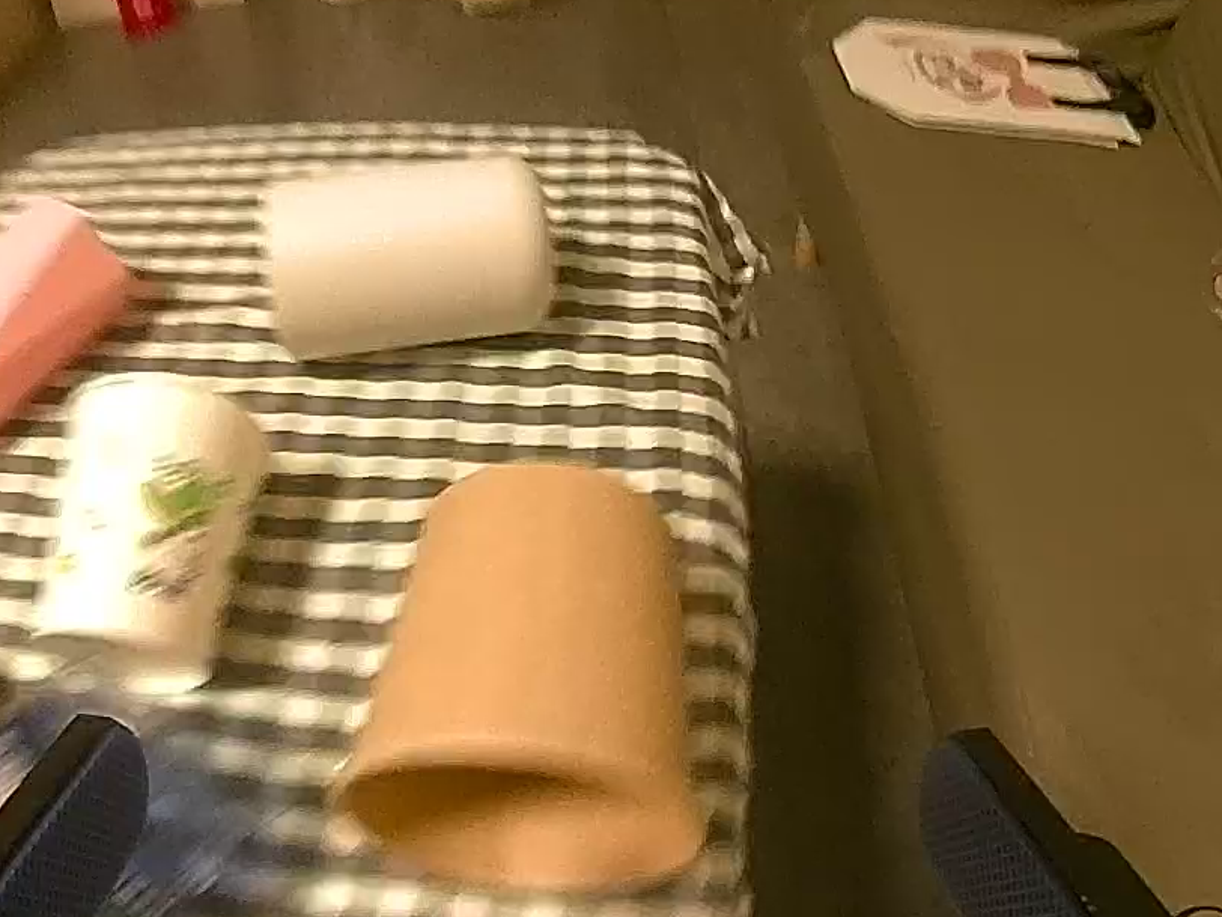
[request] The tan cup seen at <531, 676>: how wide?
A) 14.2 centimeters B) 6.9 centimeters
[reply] B
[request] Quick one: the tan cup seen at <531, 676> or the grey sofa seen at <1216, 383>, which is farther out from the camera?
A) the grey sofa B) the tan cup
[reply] A
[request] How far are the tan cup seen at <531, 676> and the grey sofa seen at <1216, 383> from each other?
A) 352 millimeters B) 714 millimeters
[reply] B
